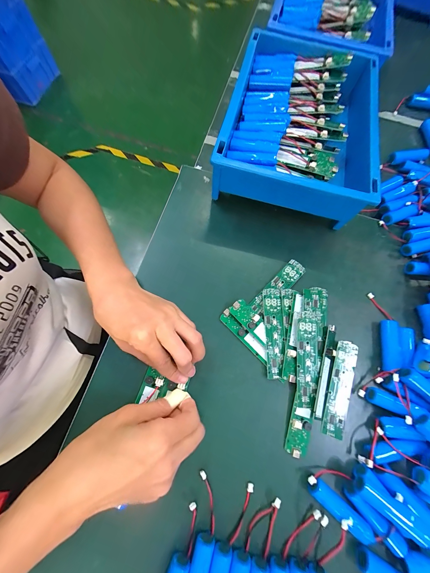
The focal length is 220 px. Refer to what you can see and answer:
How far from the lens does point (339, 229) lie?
0.341 meters

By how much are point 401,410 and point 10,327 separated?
17.25 inches

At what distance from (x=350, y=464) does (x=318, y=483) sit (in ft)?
0.182

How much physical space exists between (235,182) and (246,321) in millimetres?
187

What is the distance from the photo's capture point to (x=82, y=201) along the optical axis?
11.96 inches

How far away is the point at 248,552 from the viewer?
222 mm

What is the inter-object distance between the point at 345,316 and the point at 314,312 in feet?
0.180

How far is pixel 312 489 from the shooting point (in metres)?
0.232

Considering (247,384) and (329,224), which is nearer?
(247,384)

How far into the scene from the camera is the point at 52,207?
286 mm

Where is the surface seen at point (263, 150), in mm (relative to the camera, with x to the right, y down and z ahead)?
(67, -186, 295)

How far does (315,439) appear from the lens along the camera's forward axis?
25.6cm

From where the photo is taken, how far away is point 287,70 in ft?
1.119

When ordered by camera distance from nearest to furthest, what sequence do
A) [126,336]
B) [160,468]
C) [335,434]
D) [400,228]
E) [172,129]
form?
[160,468] < [126,336] < [335,434] < [400,228] < [172,129]

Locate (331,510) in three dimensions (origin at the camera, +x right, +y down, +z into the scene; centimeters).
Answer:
(12.4, 23.7, 22.8)

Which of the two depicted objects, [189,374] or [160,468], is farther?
[189,374]

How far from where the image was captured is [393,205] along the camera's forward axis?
356mm

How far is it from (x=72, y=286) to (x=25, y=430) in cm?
22.4

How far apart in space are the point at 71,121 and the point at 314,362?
183.3cm

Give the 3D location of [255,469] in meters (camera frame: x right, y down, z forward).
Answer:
(0.046, 0.208, 0.245)

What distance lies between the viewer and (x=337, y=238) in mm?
340

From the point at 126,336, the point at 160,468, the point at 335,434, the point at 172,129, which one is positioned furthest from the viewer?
the point at 172,129

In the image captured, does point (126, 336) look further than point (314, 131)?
No
